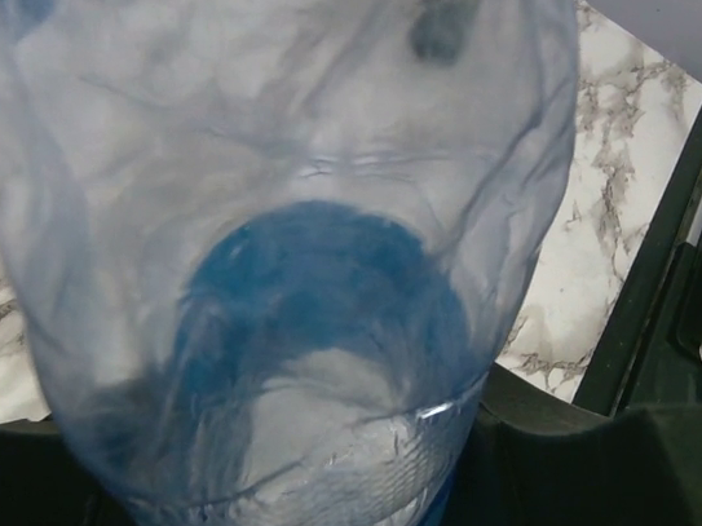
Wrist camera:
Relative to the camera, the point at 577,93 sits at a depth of forty-nine centimetres.
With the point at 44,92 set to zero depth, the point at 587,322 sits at seven centimetres.
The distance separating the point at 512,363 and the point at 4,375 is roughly thirty centimetres.
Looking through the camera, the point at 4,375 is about twenty-seven centimetres away.
